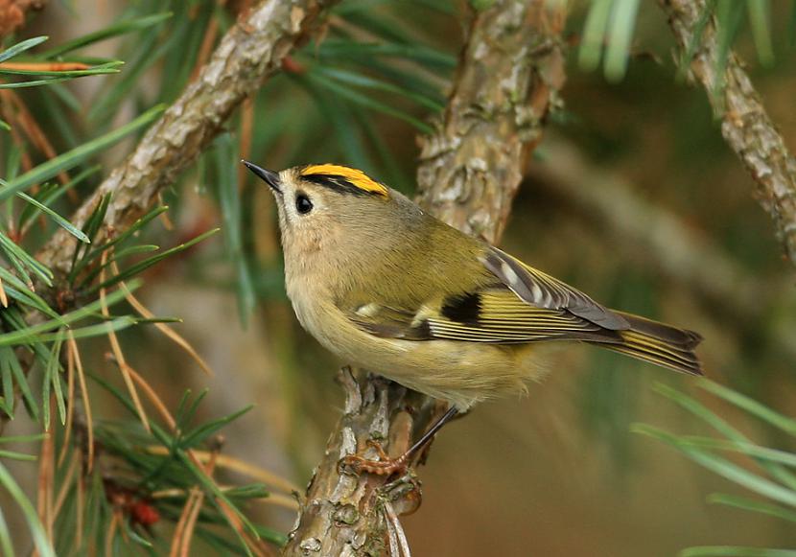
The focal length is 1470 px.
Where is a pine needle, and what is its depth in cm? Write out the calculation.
Position in the image: (119, 353)
Edges: (104, 251), (148, 431)
Size in the image = sqrt((148 - 104)**2 + (431 - 251)**2) = 185 px
Real size ~ 2.8 cm
Depth = focal length * real size / size in the image = 1470 * 2.8 / 185 = 22.2 cm
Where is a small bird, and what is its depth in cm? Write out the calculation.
Position in the image: (434, 295)
Edges: (243, 161), (699, 372)
Size in the image = sqrt((699 - 243)**2 + (372 - 161)**2) = 502 px
Real size ~ 9.6 cm
Depth = focal length * real size / size in the image = 1470 * 9.6 / 502 = 28.1 cm
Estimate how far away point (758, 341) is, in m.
0.321
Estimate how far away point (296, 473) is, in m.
0.321
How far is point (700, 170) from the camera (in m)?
0.324
